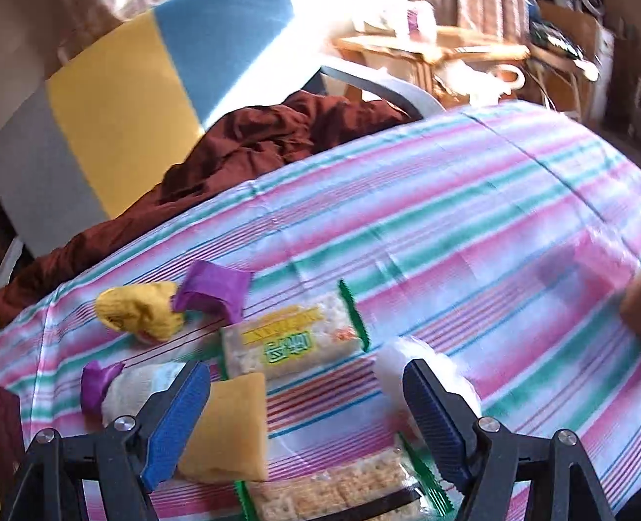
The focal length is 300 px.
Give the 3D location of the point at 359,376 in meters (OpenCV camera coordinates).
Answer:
(0.027, 0.078, 0.193)

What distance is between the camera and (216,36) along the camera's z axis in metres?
0.617

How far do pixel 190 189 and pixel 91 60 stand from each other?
0.624 meters

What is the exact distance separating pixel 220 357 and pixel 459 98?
0.948 meters

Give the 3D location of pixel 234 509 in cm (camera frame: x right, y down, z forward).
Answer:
(-5.4, 16.1, 14.1)

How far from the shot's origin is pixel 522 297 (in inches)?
7.89

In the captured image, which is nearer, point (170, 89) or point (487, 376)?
point (487, 376)

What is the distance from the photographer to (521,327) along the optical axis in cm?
18.6

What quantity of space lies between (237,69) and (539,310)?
2.787ft

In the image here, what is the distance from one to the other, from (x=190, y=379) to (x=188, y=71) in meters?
0.836

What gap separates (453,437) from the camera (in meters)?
0.069

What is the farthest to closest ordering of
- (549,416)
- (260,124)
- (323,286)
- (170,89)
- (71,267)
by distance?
(170,89) > (260,124) > (71,267) > (323,286) > (549,416)

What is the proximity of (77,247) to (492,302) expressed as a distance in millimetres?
506

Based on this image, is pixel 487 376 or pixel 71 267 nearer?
pixel 487 376

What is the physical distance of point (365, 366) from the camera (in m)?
0.197

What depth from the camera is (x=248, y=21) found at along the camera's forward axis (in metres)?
0.623

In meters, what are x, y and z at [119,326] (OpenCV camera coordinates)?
(-0.171, 0.054, 0.212)

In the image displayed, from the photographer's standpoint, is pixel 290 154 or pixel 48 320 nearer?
pixel 48 320

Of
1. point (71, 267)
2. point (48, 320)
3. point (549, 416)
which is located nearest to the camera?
point (549, 416)

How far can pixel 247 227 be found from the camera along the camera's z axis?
12.32 inches

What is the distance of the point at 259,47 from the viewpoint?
2.209ft

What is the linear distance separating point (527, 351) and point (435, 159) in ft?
0.796

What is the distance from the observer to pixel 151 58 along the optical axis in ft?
1.917
